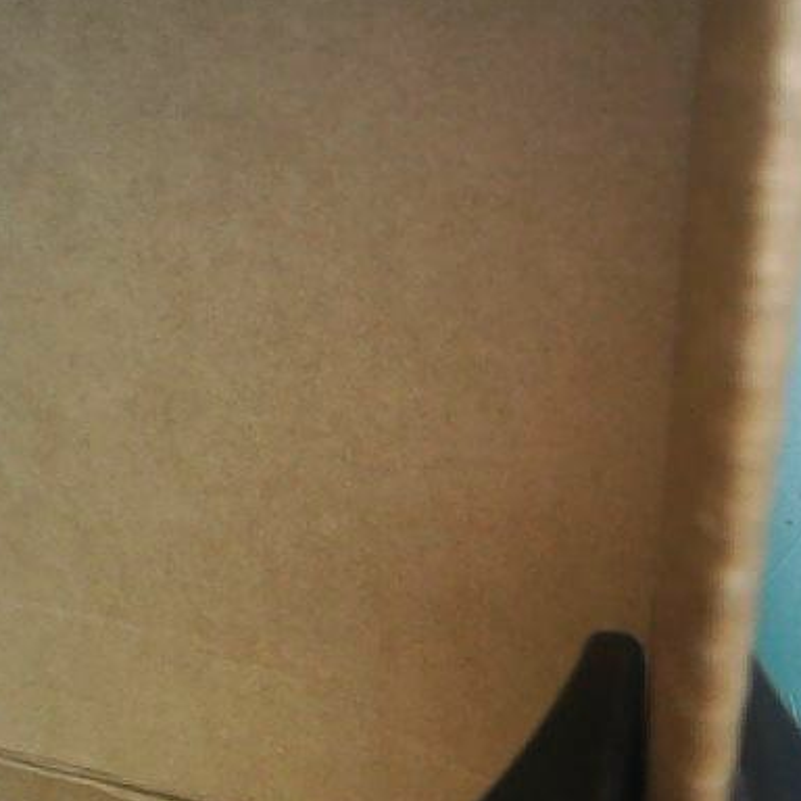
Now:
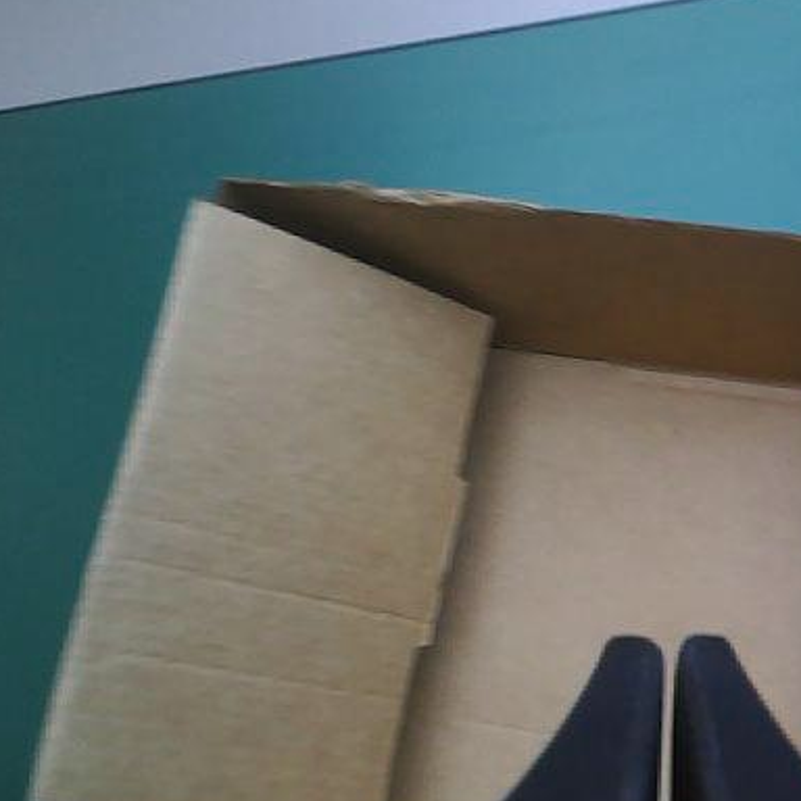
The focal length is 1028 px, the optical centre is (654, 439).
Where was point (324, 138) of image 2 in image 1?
out of view
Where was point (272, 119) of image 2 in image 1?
out of view
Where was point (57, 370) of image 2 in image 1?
out of view
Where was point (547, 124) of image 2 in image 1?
out of view
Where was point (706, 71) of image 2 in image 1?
out of view
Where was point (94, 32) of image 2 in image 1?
out of view
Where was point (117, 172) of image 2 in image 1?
out of view
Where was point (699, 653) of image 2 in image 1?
on the gripper
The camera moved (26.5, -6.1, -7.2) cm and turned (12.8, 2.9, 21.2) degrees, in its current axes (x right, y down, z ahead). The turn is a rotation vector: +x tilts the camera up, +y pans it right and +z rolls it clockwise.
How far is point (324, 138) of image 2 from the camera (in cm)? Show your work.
In image 1: out of view, so can't triangulate
Depth ~ 46.4 cm
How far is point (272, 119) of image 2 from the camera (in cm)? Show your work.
In image 1: out of view, so can't triangulate
Depth ~ 47.0 cm
